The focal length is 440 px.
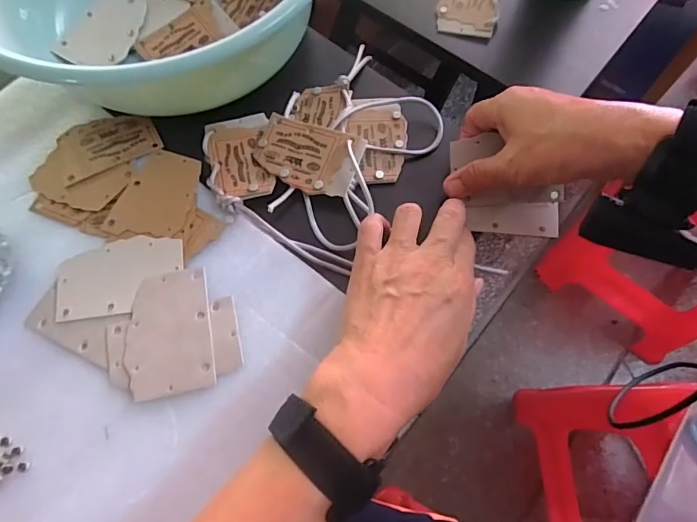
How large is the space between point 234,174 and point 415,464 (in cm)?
81.8

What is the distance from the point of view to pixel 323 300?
318 mm

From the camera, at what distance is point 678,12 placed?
99.1cm

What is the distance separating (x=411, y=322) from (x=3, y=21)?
1.331ft

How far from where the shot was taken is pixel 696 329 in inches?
34.91

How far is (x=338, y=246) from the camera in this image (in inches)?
13.37

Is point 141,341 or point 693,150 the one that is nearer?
point 693,150

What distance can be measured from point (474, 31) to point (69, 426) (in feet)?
1.507

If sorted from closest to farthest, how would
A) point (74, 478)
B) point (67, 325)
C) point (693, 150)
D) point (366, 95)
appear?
point (693, 150)
point (74, 478)
point (67, 325)
point (366, 95)

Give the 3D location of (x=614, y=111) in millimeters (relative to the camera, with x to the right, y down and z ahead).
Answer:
(153, -86, 243)

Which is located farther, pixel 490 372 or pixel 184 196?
pixel 490 372

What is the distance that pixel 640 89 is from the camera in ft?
3.726

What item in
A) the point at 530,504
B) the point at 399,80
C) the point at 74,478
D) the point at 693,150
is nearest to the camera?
the point at 693,150

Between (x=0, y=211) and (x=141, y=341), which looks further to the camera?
(x=0, y=211)

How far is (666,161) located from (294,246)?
0.780ft

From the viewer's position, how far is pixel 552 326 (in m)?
1.051

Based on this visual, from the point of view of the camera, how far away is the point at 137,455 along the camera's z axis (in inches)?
11.36

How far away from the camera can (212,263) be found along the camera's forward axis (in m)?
0.331

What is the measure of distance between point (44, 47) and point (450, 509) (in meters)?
0.972

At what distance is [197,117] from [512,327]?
91.4 centimetres

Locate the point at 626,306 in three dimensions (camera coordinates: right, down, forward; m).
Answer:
(0.649, 0.105, 0.984)

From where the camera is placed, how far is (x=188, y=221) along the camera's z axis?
343 millimetres

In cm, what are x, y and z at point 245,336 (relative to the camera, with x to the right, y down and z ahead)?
(-7.0, 5.2, 31.2)
